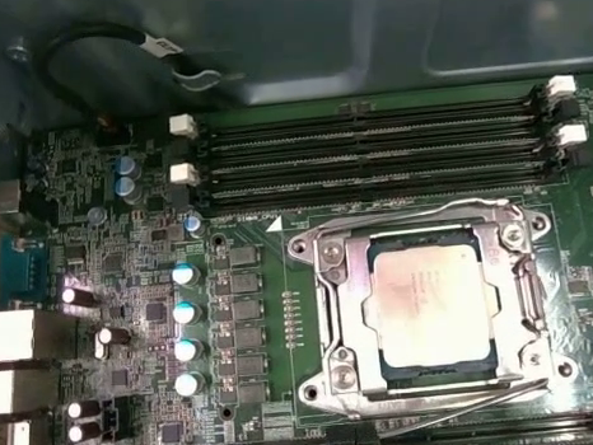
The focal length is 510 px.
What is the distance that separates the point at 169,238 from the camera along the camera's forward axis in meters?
0.205

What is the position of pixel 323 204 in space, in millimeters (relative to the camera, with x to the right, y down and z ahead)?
(11, -7, 202)

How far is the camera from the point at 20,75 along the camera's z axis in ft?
0.583

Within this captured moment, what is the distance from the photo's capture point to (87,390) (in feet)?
0.632

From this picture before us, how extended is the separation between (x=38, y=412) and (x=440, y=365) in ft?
0.482

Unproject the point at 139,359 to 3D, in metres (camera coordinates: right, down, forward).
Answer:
(-0.060, 0.053, 0.194)

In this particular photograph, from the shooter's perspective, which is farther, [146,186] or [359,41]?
[146,186]

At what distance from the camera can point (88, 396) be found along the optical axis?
19.2 cm

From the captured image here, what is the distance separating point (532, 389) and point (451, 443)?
0.036m

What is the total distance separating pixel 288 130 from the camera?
0.209 metres

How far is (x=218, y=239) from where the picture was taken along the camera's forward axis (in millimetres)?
203

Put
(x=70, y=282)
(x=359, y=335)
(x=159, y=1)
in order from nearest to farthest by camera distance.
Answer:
(x=159, y=1)
(x=359, y=335)
(x=70, y=282)

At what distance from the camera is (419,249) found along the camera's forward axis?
0.613ft

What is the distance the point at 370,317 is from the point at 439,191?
2.26 inches

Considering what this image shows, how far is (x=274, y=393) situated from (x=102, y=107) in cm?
13.2

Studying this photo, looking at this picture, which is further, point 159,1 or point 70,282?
point 70,282

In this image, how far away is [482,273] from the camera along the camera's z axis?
18.4cm

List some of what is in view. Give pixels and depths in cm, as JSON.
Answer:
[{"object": "socket", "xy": [337, 273], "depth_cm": 19.1}]
